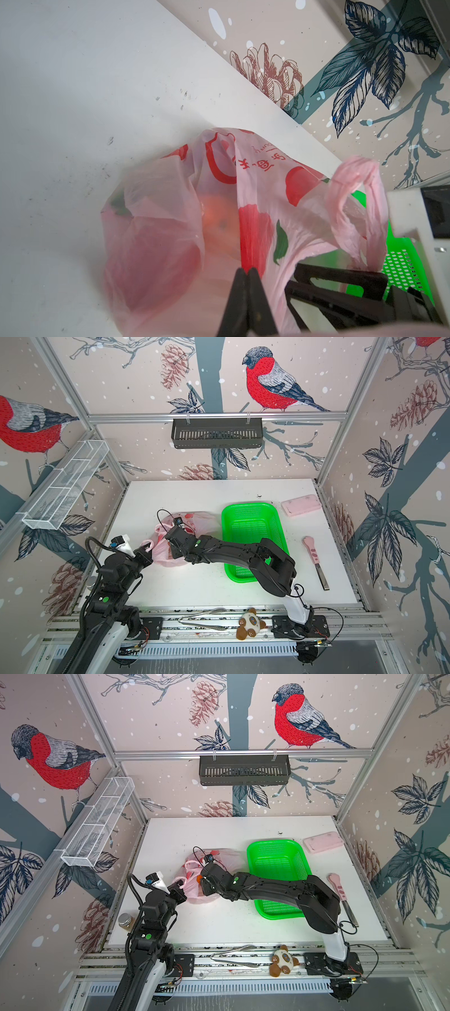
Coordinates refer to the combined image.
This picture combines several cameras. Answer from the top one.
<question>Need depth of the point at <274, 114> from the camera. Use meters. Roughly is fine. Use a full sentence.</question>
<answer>From where the picture was taken, the point at <274, 114> is about 0.55 meters away.</answer>
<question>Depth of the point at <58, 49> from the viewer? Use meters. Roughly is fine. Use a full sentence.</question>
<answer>The distance between the lens and the point at <58, 49> is 0.27 meters.</answer>
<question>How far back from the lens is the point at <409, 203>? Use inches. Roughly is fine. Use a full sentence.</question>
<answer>The point at <409, 203> has a depth from the camera of 5 inches.</answer>
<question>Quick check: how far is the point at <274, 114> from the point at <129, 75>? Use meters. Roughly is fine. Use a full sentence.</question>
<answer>The actual distance between the point at <274, 114> and the point at <129, 75> is close to 0.37 meters.</answer>
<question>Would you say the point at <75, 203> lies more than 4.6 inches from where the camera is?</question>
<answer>yep</answer>
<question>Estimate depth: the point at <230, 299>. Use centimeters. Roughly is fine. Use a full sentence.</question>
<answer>In this image, the depth of the point at <230, 299> is roughly 7 centimeters.</answer>
